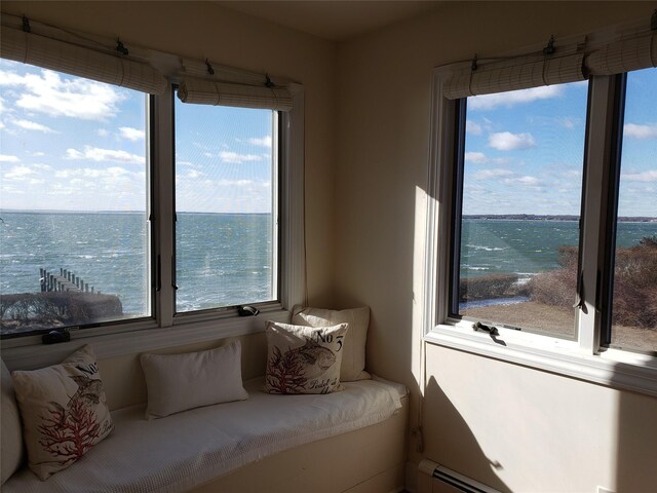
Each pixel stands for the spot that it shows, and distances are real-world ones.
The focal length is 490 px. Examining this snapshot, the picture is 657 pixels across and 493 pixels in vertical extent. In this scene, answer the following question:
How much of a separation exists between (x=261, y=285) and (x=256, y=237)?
0.29 metres

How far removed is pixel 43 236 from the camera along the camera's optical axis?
214 cm

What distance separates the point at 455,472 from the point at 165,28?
8.81ft

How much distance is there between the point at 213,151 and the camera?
8.67 ft

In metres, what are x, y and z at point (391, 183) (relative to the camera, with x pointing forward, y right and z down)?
(2.82, 0.37, -0.37)

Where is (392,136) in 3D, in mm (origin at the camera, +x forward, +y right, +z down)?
(2795, 369, -634)

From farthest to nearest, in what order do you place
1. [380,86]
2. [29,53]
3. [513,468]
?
[380,86]
[513,468]
[29,53]

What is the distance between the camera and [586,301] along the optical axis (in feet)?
6.98

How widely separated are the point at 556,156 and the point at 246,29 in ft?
5.73

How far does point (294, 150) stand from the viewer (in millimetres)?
2906

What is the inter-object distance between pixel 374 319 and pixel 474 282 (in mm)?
678

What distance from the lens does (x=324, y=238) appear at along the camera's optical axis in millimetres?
3135

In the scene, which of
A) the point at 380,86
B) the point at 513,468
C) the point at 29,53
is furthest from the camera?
the point at 380,86

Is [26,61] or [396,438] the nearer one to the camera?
[26,61]

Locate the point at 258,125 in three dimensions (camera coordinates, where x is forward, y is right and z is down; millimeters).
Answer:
(2812, -407, -698)

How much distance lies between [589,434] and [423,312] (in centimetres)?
95

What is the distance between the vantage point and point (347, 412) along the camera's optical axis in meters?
2.42

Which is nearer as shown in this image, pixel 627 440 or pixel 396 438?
pixel 627 440

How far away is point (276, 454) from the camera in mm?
2115

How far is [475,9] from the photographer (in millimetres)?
2398

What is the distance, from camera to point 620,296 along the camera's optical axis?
6.83ft

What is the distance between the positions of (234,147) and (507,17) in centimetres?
153
